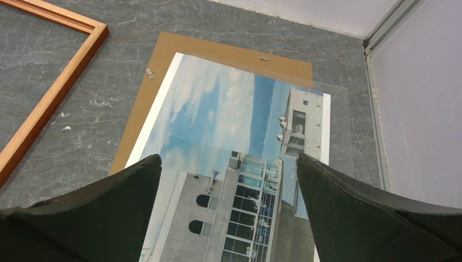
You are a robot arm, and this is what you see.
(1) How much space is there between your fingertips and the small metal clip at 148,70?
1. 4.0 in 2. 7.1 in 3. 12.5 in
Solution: 3.
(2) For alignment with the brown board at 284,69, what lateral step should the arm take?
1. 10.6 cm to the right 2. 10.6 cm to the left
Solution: 1.
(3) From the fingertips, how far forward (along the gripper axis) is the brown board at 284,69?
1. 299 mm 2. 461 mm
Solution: 1.
